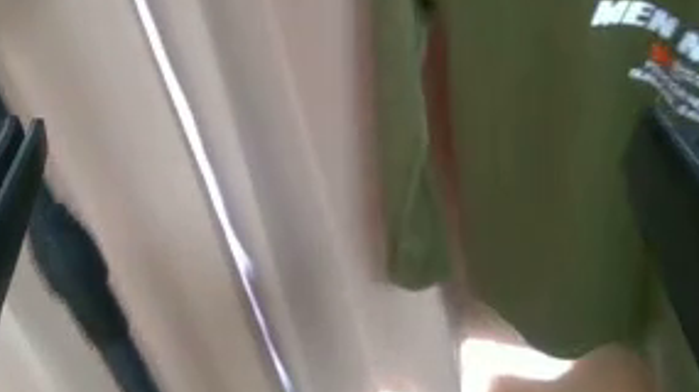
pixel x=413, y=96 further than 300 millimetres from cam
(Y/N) Y
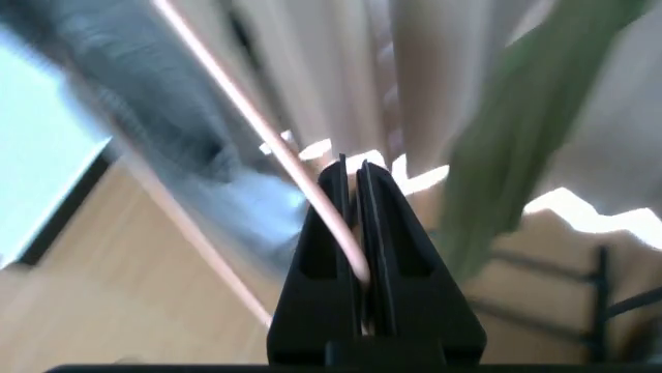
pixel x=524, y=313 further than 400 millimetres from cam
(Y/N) Y
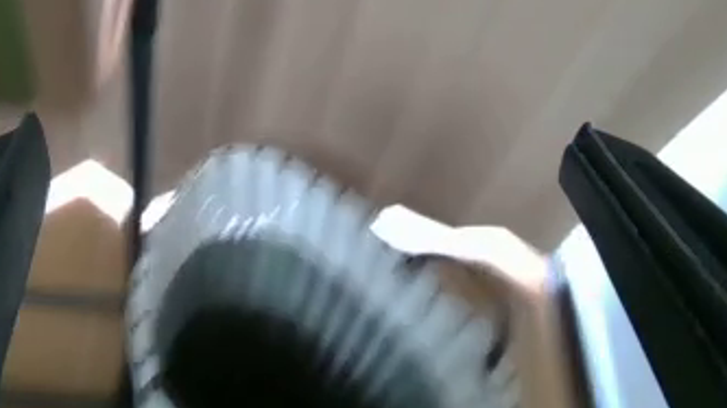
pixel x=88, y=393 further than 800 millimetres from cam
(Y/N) Y
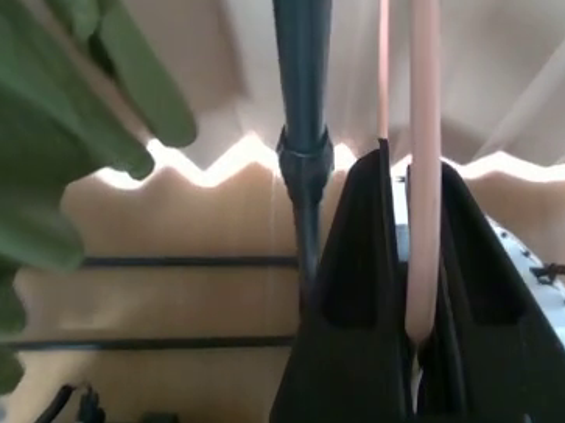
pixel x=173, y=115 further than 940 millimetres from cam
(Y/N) N
